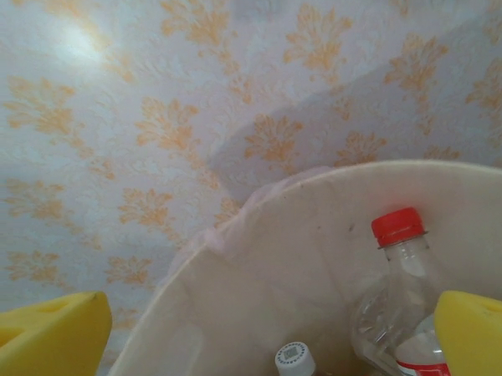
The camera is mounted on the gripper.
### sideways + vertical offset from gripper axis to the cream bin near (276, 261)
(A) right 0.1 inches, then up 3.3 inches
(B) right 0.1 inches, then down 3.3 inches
(B) right 0.1 inches, then down 3.3 inches

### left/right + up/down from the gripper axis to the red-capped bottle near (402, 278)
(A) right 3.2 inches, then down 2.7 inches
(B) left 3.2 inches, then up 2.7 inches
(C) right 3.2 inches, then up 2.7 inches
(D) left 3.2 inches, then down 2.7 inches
(A) right 3.2 inches, then down 2.7 inches

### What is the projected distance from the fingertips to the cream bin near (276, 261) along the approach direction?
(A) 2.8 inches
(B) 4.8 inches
(B) 4.8 inches

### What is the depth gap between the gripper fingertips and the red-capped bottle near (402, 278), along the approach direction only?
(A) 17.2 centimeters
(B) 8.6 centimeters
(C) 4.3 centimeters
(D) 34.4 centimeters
(B) 8.6 centimeters

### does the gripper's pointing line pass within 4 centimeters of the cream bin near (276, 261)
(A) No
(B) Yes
(A) No

